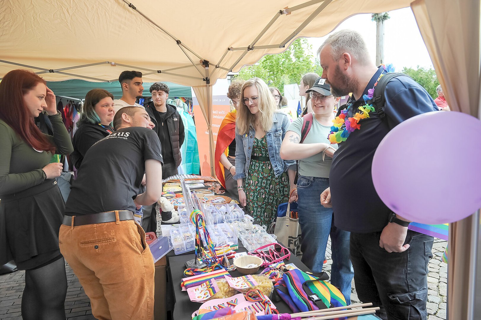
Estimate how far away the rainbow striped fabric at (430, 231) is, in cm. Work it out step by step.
Edge pixels: (408, 229), (448, 230)
True size ≈ 18.6 cm
Size in the image = √((448 - 408)² + (230 - 229)²) = 40 px
Focal length ≈ 280 px
Depth = focal length × true size / size in the image = 280 × 18.6 / 40 = 130.2 cm
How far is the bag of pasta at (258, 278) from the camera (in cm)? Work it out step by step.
Edge pixels: (225, 278), (273, 286)
True size ≈ 21.9 cm
Size in the image = √((273 - 225)² + (286 - 278)²) = 49 px
Depth = focal length × true size / size in the image = 280 × 21.9 / 49 = 125.1 cm
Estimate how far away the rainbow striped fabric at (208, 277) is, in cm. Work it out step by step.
Edge pixels: (181, 286), (227, 270)
True size ≈ 24.0 cm
Size in the image = √((227 - 181)² + (286 - 270)²) = 49 px
Depth = focal length × true size / size in the image = 280 × 24.0 / 49 = 137.1 cm
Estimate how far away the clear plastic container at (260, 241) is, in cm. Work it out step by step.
Edge pixels: (242, 243), (276, 240)
True size ≈ 21.5 cm
Size in the image = √((276 - 242)² + (243 - 240)²) = 34 px
Depth = focal length × true size / size in the image = 280 × 21.5 / 34 = 177.1 cm
